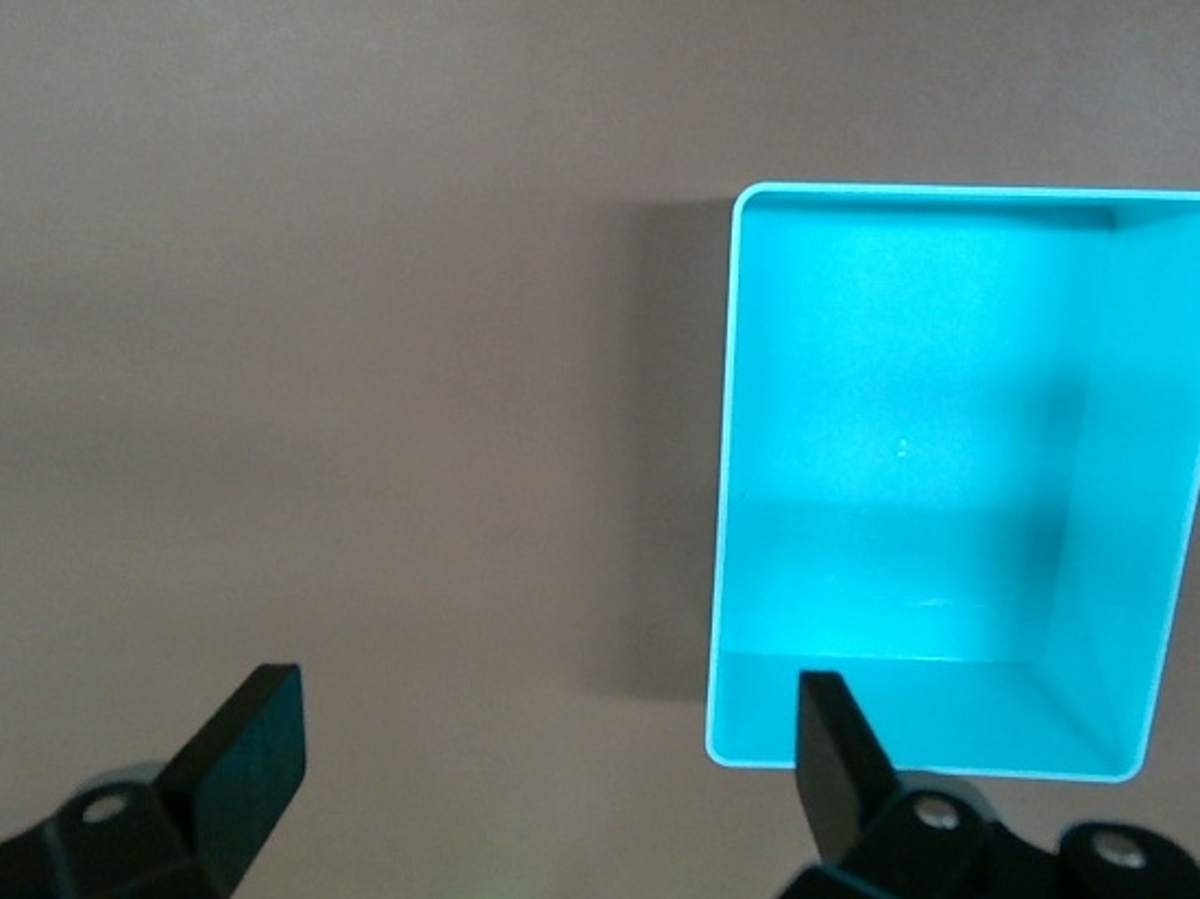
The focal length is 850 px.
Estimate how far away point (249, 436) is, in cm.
54.9
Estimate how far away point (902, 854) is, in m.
0.097
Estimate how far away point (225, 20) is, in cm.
48.9
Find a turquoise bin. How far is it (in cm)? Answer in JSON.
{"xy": [972, 373], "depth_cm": 50.7}
